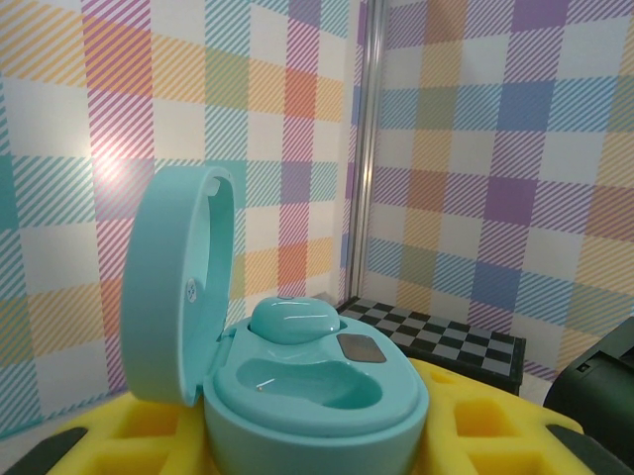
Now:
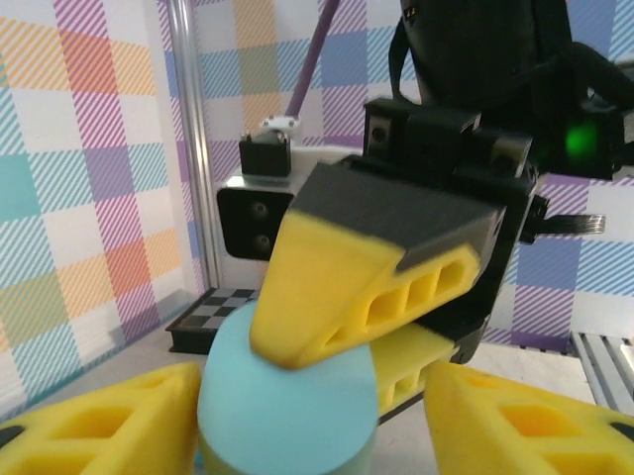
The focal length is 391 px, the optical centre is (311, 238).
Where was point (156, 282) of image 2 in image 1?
[309, 281]
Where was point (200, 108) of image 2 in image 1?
[374, 136]
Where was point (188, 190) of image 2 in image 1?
[349, 206]
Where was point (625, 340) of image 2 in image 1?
out of view
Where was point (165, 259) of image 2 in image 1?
[320, 263]
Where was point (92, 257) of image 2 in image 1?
[270, 249]
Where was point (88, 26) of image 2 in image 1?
[305, 65]
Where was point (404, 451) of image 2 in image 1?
out of view
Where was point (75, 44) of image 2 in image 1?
[294, 78]
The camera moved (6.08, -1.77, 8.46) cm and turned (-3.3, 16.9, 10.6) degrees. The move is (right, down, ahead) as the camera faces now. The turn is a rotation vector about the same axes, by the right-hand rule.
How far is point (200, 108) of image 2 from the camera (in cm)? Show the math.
In image 1: (374, 136)
Lens distortion: small
Without the rotation = (374, 136) rotated by (3.3, -16.9, -10.6) degrees = (236, 112)
Disparity in x = 236 − 200 = 36 px
Pixels from centre = 236 − 311 = -75 px
Depth = (focal length × move right − pixels from centre × move ahead) ÷ disparity = (391 × 6.08 − (-75) × 8.46) ÷ 36 = (2377.28 − (-634.5)) ÷ 36 = 3011.78 ÷ 36 = 83.7 cm
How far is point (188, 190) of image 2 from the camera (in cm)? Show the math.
In image 1: (349, 206)
Lens distortion: small
Without the rotation = (349, 206) rotated by (3.3, -16.9, -10.6) degrees = (224, 187)
Disparity in x = 224 − 188 = 36 px
Pixels from centre = 224 − 311 = -87 px
Depth = (focal length × move right − pixels from centre × move ahead) ÷ disparity = (391 × 6.08 − (-87) × 8.46) ÷ 36 = (2377.28 − (-736.02)) ÷ 36 = 3113.3 ÷ 36 = 86.5 cm
